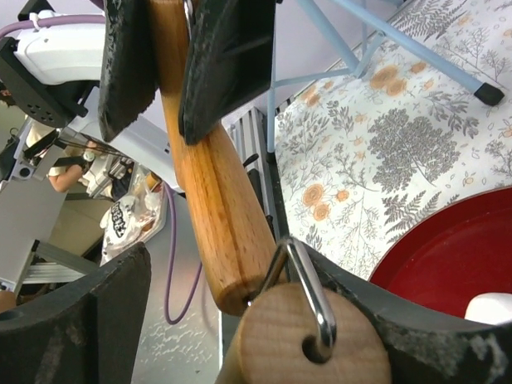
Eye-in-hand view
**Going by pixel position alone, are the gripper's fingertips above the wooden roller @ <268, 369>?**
Yes.

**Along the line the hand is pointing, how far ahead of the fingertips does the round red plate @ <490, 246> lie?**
0.105 meters in the pointing direction.

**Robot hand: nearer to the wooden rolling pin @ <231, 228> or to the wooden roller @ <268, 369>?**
The wooden rolling pin is nearer.

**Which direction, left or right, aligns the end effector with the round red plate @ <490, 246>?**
That's right.

